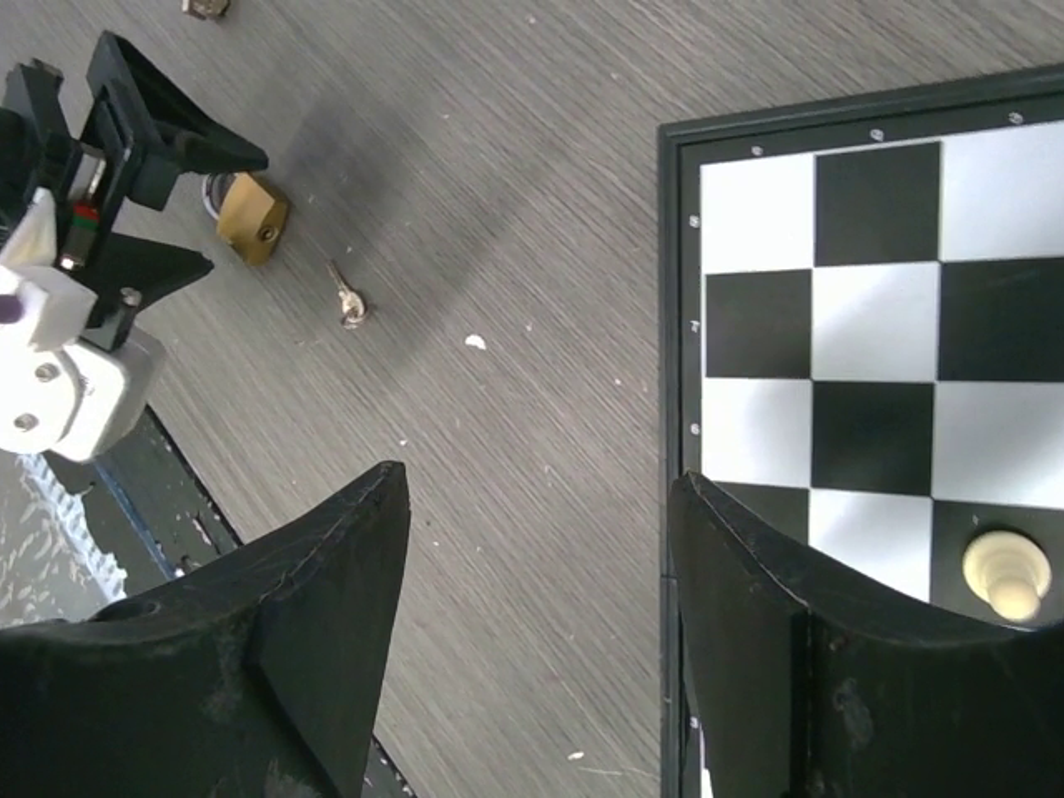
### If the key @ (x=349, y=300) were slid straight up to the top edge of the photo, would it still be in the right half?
no

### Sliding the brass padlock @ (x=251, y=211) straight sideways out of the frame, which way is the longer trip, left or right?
right

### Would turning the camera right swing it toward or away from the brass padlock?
away from

